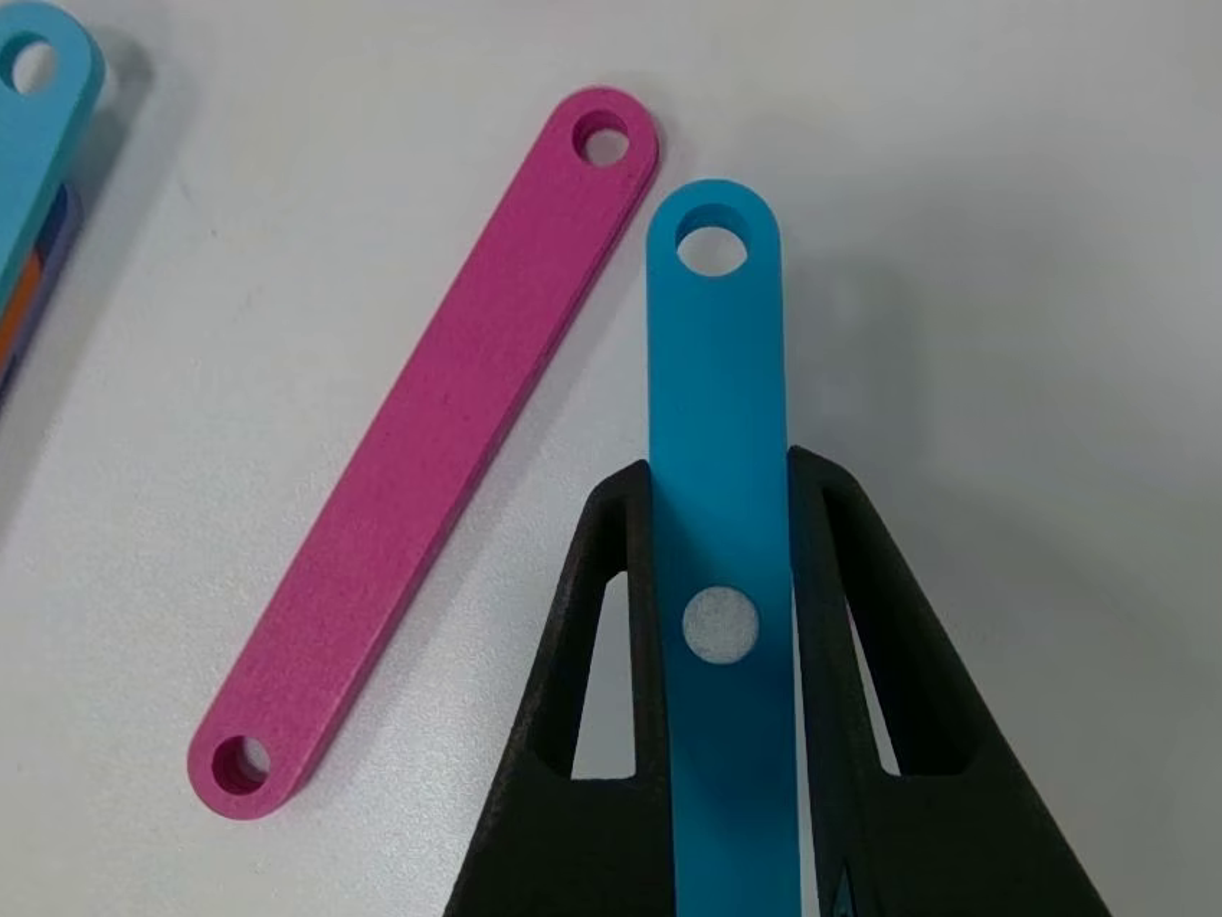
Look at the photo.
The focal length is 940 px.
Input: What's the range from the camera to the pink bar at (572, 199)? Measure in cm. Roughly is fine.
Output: 15
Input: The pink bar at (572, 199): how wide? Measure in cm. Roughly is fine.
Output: 2
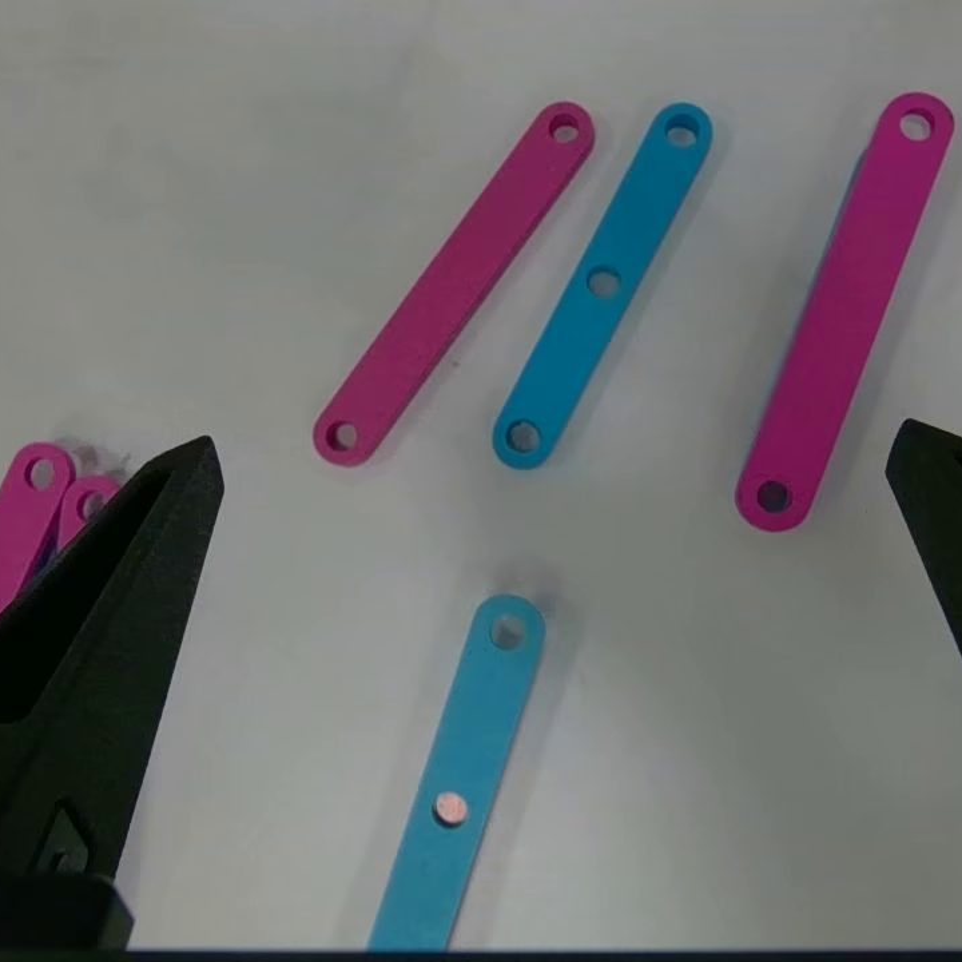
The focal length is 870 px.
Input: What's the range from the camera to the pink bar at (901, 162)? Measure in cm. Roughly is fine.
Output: 24
